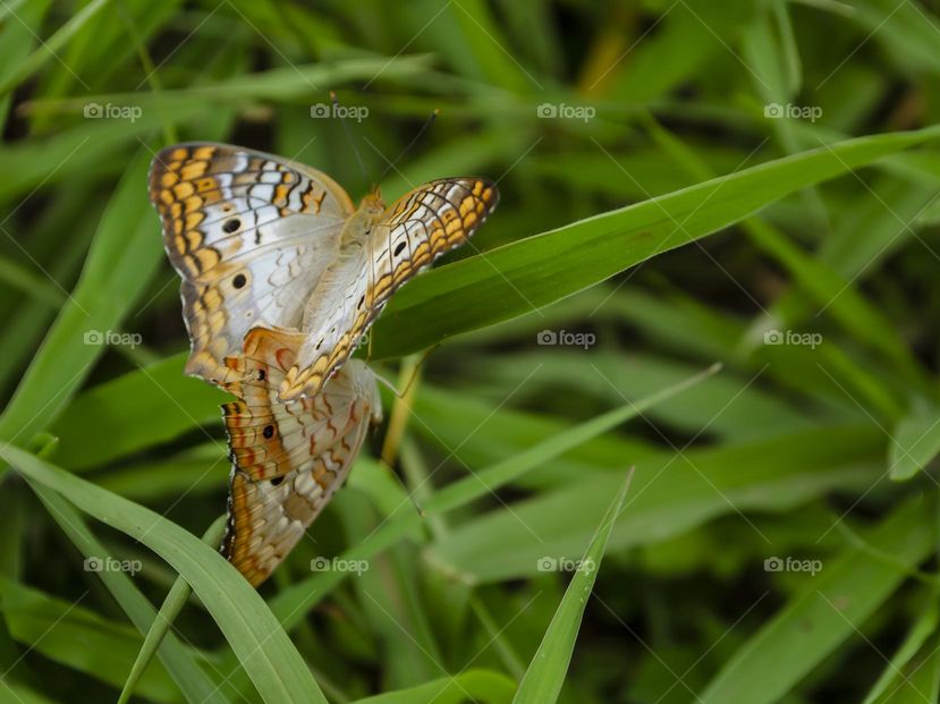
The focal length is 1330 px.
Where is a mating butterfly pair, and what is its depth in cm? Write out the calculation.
Pixel: (291, 316)
Endpoints: (264, 578), (305, 167)
Size in pixels = √((305 - 264)² + (578 - 167)²) = 413 px
True size ≈ 5.8 cm
Distance = focal length · true size / size in pixels = 1330 · 5.8 / 413 = 18.7 cm
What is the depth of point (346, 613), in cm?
22.9
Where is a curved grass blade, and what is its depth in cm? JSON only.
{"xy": [612, 245], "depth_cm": 18.8}
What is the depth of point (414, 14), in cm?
28.3
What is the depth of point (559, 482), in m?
0.244
